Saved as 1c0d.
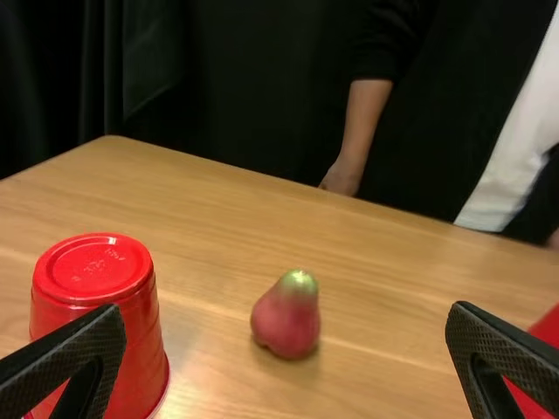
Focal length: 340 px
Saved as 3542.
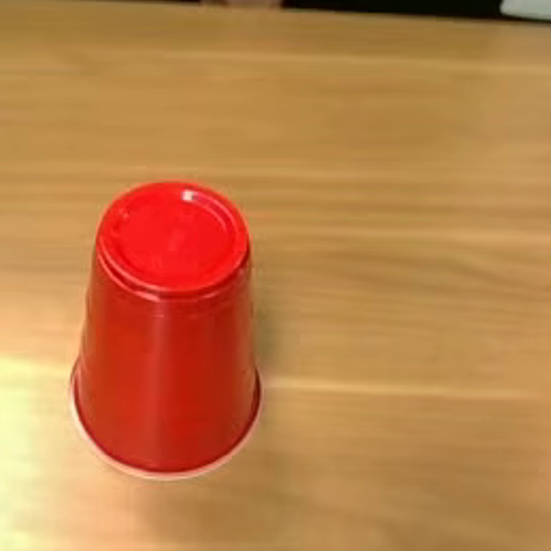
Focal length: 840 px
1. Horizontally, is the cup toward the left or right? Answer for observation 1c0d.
Left.
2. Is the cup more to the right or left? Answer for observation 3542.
Left.
